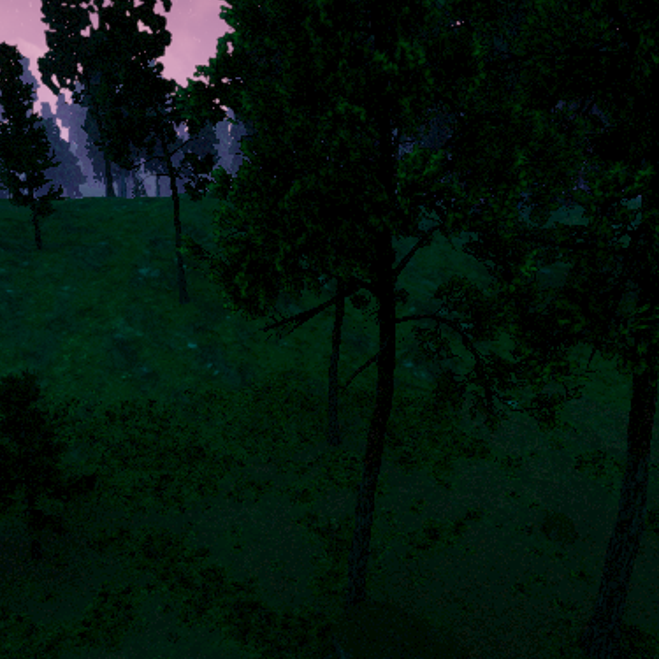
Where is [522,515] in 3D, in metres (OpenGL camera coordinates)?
(10.19, -9.86, -28.45)

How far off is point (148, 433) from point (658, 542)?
29.2m

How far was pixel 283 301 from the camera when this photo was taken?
5182 cm

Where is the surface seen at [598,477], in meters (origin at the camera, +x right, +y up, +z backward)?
(15.40, -8.52, -30.93)

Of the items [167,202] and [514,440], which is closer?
[514,440]

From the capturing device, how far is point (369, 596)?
23.8 metres

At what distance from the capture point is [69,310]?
45.4 m

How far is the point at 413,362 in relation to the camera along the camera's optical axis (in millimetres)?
43841

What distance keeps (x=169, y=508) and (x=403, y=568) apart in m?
12.8

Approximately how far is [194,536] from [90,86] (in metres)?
56.6

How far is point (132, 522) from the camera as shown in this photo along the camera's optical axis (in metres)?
28.9

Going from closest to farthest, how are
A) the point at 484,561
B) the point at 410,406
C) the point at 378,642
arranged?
the point at 378,642, the point at 484,561, the point at 410,406

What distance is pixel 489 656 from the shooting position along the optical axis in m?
20.8

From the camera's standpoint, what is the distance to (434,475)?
3190cm

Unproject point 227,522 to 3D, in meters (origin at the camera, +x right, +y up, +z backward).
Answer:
(-5.18, -10.06, -28.58)

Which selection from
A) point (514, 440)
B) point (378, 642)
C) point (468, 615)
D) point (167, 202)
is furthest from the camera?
point (167, 202)

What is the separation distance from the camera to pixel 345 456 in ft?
107

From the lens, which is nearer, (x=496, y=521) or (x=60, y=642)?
(x=60, y=642)

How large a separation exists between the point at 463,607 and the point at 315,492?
1011 cm

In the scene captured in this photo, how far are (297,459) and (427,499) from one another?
8.27m

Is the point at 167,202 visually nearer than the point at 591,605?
No

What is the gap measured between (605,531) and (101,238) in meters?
50.4

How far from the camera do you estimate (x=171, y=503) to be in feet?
99.0
